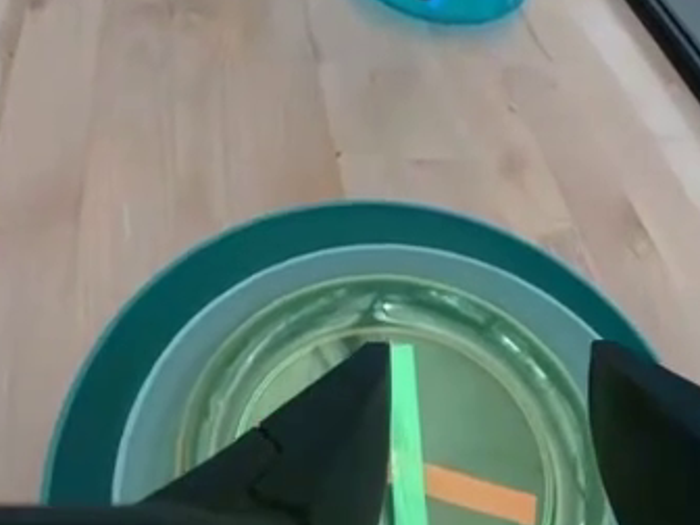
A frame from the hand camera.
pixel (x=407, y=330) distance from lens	29.2 cm
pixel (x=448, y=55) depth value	49.9 cm
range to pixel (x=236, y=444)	7.2 cm
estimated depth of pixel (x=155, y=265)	35.4 cm
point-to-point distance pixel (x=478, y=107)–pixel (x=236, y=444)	42.9 cm
